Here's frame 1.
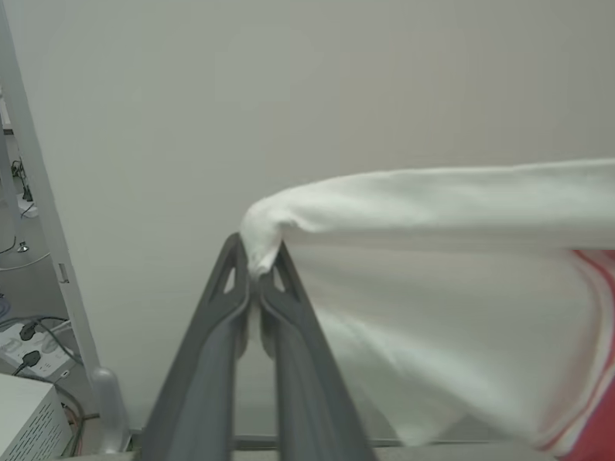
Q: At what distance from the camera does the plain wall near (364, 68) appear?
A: 369 mm
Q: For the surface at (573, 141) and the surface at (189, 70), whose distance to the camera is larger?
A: the surface at (573, 141)
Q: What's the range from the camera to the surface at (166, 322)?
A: 521 mm
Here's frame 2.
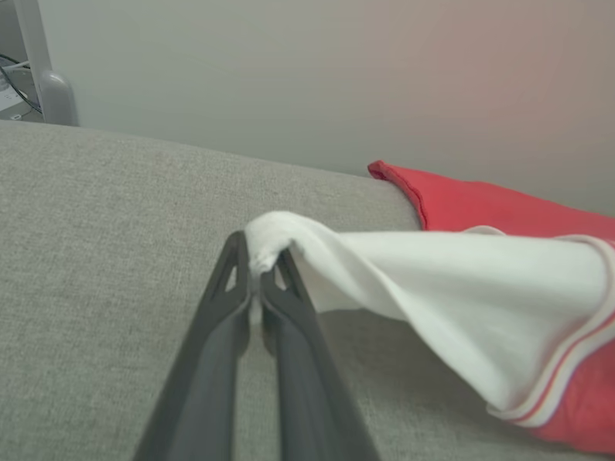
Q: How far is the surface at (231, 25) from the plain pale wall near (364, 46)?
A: 136 mm
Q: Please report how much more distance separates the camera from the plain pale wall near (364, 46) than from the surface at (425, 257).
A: 278 mm
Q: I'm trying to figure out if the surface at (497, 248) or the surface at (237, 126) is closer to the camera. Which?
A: the surface at (497, 248)
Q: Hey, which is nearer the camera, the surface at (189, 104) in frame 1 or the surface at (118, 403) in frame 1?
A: the surface at (189, 104) in frame 1
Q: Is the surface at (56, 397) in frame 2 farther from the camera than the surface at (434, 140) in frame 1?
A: no
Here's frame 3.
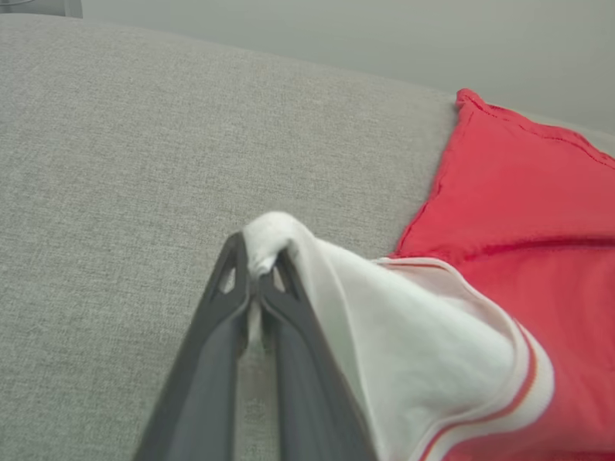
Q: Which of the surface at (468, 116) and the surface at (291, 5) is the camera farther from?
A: the surface at (291, 5)
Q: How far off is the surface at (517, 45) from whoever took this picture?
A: 631 mm
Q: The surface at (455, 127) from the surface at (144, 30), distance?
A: 316 mm
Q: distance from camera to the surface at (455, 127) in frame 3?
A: 344 mm
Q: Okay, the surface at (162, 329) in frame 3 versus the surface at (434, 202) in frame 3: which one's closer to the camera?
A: the surface at (162, 329) in frame 3
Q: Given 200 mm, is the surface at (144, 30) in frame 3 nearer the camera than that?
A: no
